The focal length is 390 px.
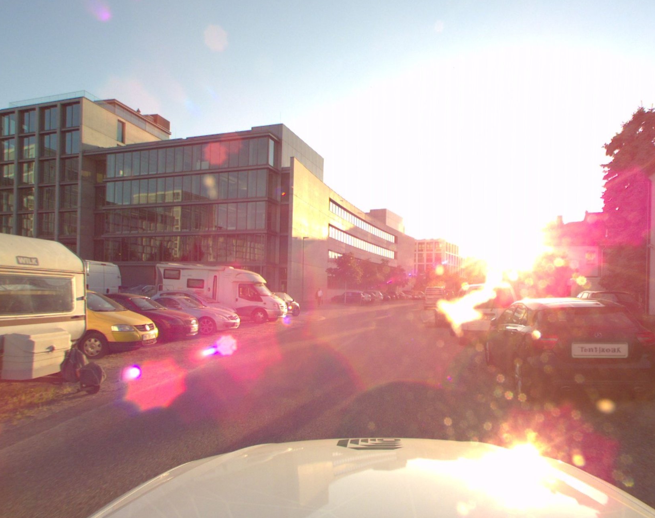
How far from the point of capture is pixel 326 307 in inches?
1452

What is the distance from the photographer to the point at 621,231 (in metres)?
17.2

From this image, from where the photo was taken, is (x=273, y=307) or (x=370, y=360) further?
(x=273, y=307)

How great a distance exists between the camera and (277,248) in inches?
1747

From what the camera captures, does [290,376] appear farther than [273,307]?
No

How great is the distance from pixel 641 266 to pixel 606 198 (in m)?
3.80

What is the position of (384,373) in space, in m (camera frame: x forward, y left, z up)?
(7.32, -1.13, -2.19)

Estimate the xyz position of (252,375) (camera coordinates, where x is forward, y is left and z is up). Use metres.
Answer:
(7.40, 1.39, -2.19)

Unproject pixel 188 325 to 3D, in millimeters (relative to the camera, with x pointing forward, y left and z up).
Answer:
(12124, 4148, -2001)

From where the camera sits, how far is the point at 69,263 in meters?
7.03

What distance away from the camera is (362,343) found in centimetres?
1187

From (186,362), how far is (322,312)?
22011 millimetres

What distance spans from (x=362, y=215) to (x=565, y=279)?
1642 inches

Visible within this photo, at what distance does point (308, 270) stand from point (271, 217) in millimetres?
7152

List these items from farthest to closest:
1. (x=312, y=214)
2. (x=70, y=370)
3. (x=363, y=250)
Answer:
1. (x=363, y=250)
2. (x=312, y=214)
3. (x=70, y=370)

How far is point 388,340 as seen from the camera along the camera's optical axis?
41.3ft

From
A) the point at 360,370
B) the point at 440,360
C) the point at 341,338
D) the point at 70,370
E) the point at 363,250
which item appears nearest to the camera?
the point at 70,370

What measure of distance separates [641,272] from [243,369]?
17934 mm

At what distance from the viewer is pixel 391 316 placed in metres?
25.0

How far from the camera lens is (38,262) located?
254 inches

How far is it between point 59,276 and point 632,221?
21240 mm

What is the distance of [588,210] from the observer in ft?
118

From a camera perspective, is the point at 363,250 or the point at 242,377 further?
the point at 363,250
